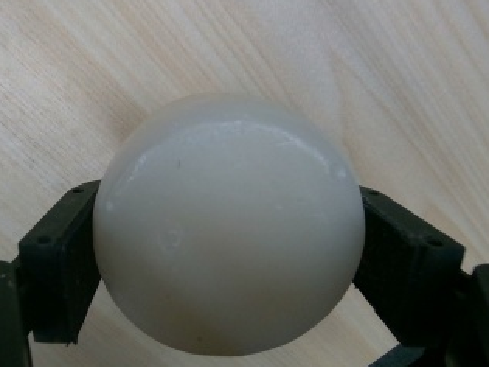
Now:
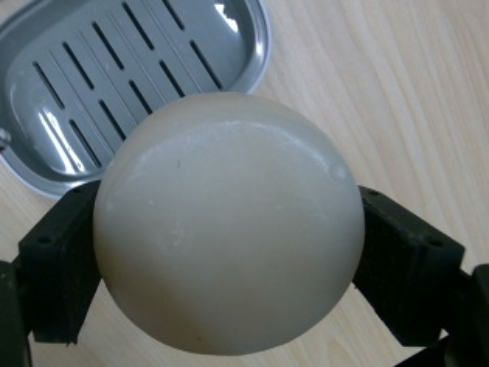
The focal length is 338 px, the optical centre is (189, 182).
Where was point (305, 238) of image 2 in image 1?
moved
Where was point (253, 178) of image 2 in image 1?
moved
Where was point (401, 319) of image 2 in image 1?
on the gripper
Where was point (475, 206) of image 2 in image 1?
out of view
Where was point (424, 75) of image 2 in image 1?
out of view
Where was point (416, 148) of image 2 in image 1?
out of view
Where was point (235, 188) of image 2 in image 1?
moved
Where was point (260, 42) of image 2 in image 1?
out of view
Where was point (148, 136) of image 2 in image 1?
moved
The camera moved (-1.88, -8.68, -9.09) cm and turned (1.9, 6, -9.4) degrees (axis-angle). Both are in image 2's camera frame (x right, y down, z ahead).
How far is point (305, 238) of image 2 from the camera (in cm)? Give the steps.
In image 1: it moved, so can't triangulate
Depth ≈ 7.6 cm
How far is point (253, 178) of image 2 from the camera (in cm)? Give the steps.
In image 1: it moved, so can't triangulate
Depth ≈ 7.2 cm
